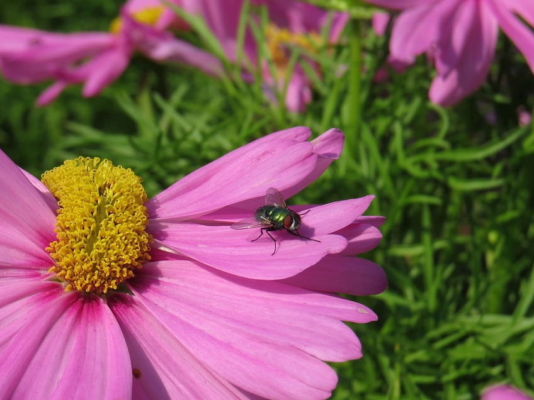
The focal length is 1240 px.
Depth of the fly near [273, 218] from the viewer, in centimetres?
17.9 cm
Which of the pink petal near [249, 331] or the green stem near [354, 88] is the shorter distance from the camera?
the pink petal
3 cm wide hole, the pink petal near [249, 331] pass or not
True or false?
true
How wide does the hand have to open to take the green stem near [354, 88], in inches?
0.1 in
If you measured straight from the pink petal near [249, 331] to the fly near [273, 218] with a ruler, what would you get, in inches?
0.8 in
